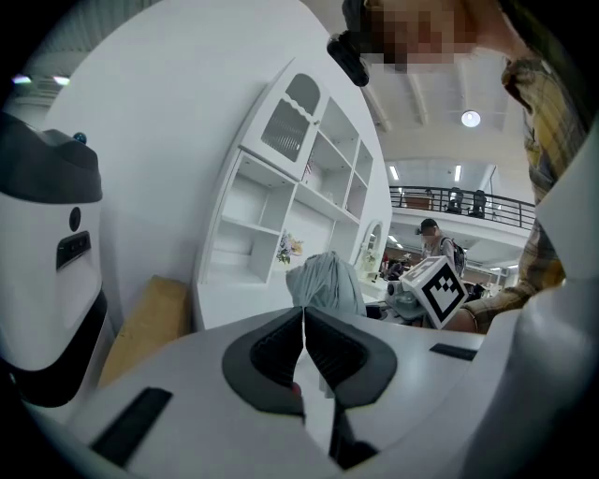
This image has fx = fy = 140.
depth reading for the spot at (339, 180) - 92cm
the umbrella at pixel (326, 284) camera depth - 16cm
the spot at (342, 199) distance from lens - 88cm
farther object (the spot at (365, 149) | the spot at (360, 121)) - The spot at (360, 121)
